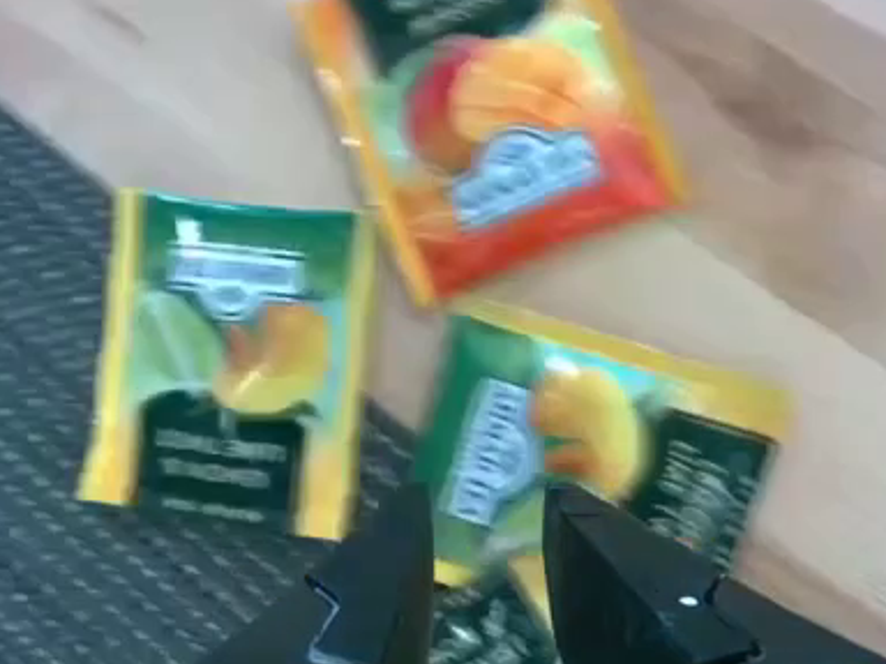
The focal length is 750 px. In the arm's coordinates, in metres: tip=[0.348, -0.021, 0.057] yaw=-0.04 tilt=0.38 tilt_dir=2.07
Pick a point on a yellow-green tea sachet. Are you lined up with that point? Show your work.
Yellow-green tea sachet: at (598, 453)
Spot straight below the gripper: (529, 465)
Error right in the picture ≈ 0.015 m
Error up in the picture ≈ 0.004 m
Picture right, in the arm's axes = (cos(yaw), sin(yaw)) = (cos(-0.04), sin(-0.04)) = (0.999, -0.040)
Picture up, in the arm's axes = (-sin(yaw), cos(yaw)) = (0.040, 0.999)
Move = error right * picture right + error up * picture up = 0.015 * (0.999, -0.040) + 0.004 * (0.040, 0.999) = (0.015, 0.003) m
Goal = tip + move = (0.348, -0.021) + (0.015, 0.003) = (0.363, -0.018) m
Length of the move = sqrt(0.015^2 + 0.003^2) = 0.015 m
Lined up (within 0.02 m)? 0.015 < 0.02, so yes
